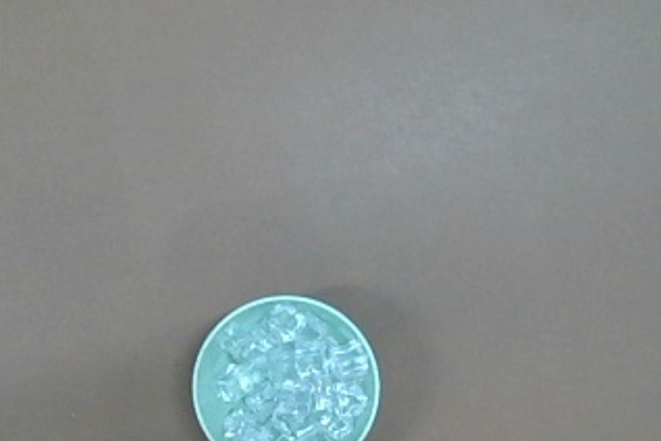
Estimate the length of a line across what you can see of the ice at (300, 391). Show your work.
Actual size ≈ 11.1 cm
Opposite edges: (216, 386), (366, 395)
Size in pixels = √((366 − 216)² + (395 − 386)²) = 150 px
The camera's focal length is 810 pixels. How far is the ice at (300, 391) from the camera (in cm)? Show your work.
Distance from the camera = focal length × actual size / size in pixels = 810 × 11.1 / 150 = 59.9 cm
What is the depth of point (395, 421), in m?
0.634
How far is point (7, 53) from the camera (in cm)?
59.8
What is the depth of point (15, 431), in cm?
63.1
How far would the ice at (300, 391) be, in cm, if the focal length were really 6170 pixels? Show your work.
Distance from the camera = focal length × actual size / size in pixels = 6170 × 11.1 / 150 = 456.6 cm
